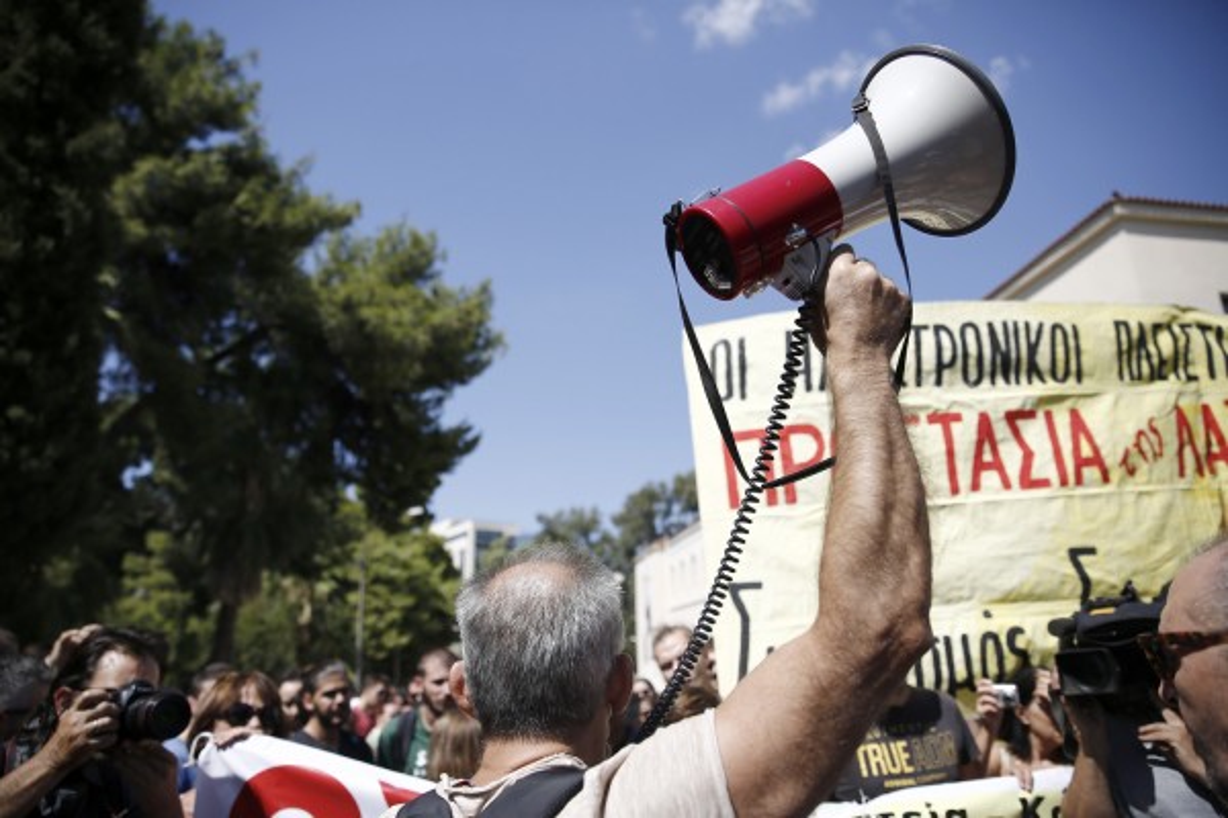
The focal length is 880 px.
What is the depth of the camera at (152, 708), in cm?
230.1
